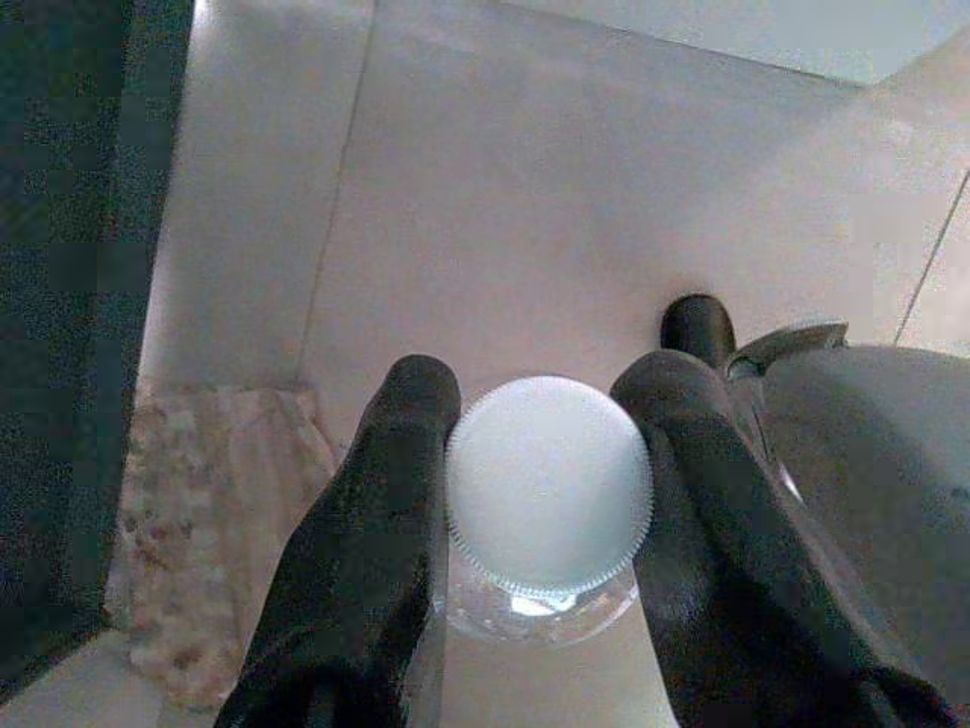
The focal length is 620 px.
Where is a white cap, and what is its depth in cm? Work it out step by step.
Position in the image: (550, 493)
Endpoints: (545, 376), (552, 594)
Span in the image = sqrt((552 - 545)^2 + (594 - 376)^2) = 218 px
True span: about 2.8 cm
Distance from the camera = focal length * true span / span in the image = 620 * 2.8 / 218 = 8.0 cm
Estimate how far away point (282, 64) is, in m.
0.622
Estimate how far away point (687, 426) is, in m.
0.077
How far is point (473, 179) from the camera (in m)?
0.616
